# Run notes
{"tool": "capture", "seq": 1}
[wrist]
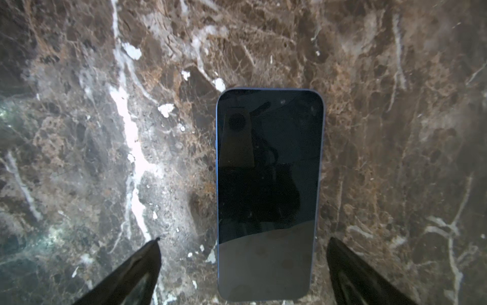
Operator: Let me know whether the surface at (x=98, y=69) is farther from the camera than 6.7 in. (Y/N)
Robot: N
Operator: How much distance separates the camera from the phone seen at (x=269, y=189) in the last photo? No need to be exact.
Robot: I'd estimate 5 in.
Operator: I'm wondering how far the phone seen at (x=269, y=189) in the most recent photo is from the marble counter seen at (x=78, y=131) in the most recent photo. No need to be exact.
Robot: They're about 5 in apart.
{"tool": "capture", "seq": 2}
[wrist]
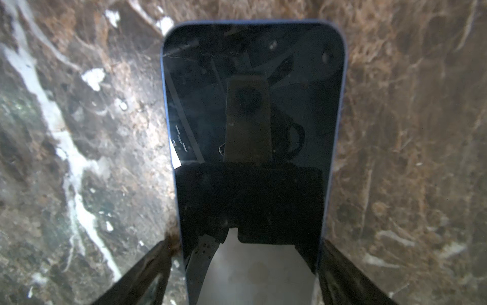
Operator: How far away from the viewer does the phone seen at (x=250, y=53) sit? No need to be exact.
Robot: It's roughly 3 in from the lens.
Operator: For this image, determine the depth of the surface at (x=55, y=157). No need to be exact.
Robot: Close to 3 in.
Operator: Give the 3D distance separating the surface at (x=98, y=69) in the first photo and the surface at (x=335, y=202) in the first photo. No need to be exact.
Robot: About 7 in apart.
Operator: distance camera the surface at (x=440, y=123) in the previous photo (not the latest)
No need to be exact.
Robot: About 5 in.
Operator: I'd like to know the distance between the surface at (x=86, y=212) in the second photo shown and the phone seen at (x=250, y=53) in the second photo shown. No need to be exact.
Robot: ~4 in
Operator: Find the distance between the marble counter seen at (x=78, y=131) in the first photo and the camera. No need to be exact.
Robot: It's 4 in away.
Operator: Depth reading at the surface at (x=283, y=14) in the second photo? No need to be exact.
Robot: It's roughly 3 in from the lens.
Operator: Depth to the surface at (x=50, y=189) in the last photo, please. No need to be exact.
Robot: Roughly 3 in.
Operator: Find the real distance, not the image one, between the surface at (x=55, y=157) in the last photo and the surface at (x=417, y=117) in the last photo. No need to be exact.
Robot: roughly 7 in
